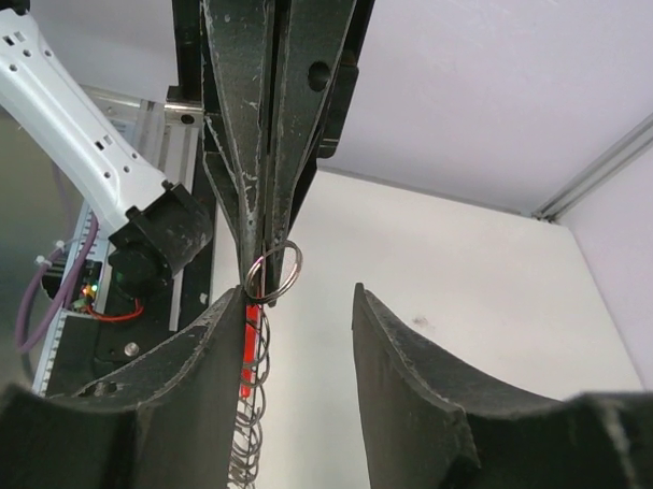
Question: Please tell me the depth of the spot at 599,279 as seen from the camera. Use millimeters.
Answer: 872

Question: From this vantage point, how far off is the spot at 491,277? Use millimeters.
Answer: 771

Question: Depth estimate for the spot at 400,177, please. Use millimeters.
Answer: 875

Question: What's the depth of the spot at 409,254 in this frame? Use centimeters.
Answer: 72.8

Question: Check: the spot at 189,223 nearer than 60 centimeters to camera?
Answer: Yes

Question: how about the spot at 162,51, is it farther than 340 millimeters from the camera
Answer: Yes

